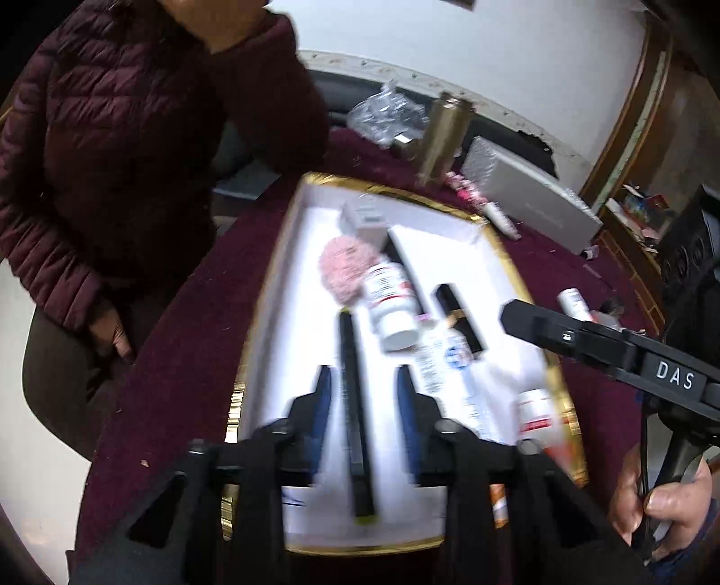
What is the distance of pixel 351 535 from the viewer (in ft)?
0.370

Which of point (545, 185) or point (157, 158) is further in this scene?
point (545, 185)

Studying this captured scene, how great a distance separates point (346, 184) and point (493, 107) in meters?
1.593

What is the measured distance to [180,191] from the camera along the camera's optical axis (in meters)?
0.291

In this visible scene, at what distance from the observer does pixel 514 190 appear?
1.339 feet

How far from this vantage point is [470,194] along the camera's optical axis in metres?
0.439

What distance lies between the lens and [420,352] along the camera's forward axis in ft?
0.656

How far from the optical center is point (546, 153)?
3.925 ft

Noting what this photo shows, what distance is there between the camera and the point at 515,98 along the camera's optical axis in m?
1.109

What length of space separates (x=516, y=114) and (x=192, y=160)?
1.764 metres

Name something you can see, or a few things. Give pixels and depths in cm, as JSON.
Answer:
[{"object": "black lipstick", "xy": [459, 320], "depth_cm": 22.2}, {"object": "small grey box", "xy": [365, 218], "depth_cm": 24.6}, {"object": "white gold-rimmed tray", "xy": [279, 288], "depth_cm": 20.7}, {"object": "black marker", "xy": [354, 405], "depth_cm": 15.1}, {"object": "dark red table", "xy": [180, 360], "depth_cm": 15.5}, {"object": "pink fluffy ball", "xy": [344, 270], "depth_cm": 21.2}]

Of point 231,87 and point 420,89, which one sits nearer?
point 231,87

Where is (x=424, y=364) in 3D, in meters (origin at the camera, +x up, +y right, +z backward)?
(-0.044, 0.046, -0.194)

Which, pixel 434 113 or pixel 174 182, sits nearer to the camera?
pixel 174 182

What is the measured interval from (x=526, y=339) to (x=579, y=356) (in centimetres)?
3.6

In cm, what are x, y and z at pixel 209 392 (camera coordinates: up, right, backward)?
(-5.6, -9.5, -14.9)

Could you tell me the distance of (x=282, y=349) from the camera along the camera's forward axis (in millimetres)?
178

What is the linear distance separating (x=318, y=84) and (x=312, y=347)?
1504mm
